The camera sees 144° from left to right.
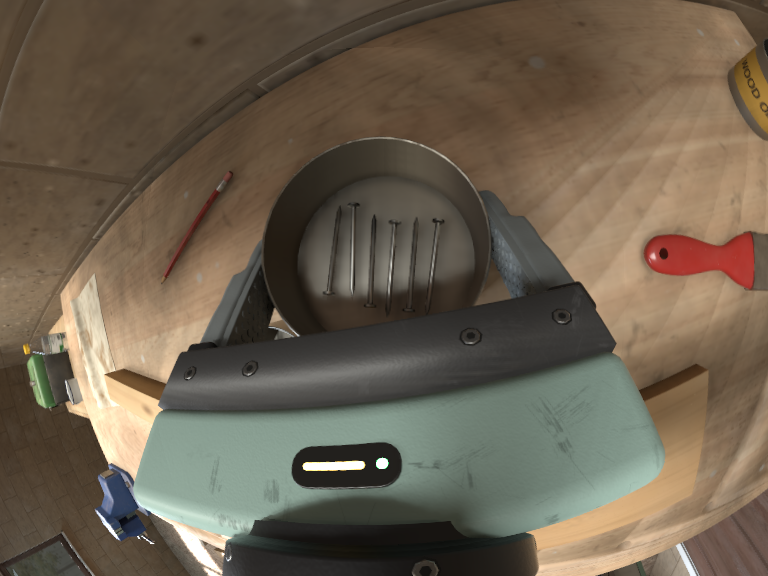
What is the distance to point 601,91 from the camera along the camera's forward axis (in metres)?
0.17

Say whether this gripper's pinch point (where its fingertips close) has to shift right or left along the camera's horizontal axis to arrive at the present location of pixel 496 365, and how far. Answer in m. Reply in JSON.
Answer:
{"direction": "right", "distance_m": 0.026}

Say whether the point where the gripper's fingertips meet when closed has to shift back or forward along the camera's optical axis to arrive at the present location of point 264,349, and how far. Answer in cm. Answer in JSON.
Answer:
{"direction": "back", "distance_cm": 8.0}

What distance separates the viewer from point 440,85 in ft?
0.67

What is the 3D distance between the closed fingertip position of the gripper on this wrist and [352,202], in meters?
0.02

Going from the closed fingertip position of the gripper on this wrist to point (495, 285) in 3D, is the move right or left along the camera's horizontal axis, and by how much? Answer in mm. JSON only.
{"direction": "right", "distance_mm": 83}

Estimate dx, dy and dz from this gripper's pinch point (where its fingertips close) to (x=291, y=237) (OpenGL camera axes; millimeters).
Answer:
(-45, -2, -8)

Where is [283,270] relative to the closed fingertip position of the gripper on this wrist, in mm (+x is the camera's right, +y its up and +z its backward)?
(-46, -21, 0)

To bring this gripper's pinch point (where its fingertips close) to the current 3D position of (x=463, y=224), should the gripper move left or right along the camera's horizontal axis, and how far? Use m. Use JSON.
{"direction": "right", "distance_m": 0.047}

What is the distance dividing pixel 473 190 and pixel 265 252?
0.10m

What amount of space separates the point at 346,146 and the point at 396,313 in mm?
87

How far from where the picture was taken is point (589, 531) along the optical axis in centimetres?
17.0

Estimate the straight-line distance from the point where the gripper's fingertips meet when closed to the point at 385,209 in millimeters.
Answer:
21

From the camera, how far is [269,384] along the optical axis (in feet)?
0.20

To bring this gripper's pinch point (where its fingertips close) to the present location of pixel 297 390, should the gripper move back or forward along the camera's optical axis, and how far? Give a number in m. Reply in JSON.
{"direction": "back", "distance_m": 0.091}

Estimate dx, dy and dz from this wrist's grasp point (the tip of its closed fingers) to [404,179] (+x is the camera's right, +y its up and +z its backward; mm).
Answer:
(16, 32, -16)

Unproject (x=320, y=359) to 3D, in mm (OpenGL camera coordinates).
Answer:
(-14, -15, -64)

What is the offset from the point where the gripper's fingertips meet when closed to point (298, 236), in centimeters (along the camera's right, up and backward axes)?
(-4.3, -0.1, -1.5)

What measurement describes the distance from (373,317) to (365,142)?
8.8 cm

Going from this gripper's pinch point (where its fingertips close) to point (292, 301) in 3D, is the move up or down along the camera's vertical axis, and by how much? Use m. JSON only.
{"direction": "down", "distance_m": 0.036}
